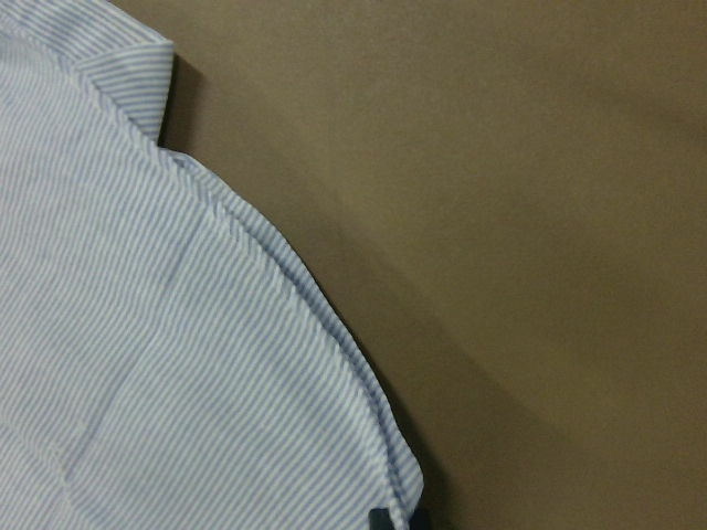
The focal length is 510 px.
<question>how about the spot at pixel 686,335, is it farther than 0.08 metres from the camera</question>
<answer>Yes</answer>
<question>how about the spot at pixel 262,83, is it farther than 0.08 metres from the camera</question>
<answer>Yes</answer>
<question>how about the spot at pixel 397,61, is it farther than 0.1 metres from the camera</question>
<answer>Yes</answer>
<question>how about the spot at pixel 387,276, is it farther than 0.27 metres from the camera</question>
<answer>No</answer>
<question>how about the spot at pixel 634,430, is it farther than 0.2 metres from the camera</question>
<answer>No</answer>
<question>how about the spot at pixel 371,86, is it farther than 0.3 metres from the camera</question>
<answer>No</answer>
